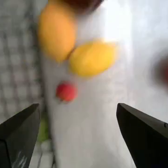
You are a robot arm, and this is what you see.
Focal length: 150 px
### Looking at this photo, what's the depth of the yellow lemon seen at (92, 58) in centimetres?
20.6

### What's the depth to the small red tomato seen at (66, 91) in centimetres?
23.0

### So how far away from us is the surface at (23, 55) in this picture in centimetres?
24.1

